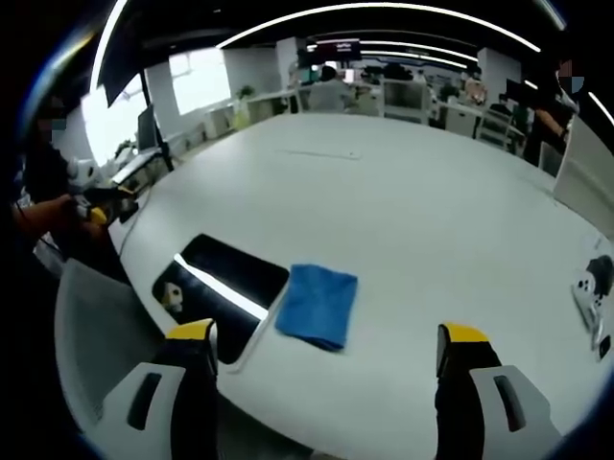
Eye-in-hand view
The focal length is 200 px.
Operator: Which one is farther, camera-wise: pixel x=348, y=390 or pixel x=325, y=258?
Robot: Pixel x=325, y=258
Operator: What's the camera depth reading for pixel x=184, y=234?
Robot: 36.7 centimetres
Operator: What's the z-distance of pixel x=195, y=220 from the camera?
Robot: 39.7 centimetres
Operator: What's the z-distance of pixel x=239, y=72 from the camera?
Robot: 377.0 centimetres
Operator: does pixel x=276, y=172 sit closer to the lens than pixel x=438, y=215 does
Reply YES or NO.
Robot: NO
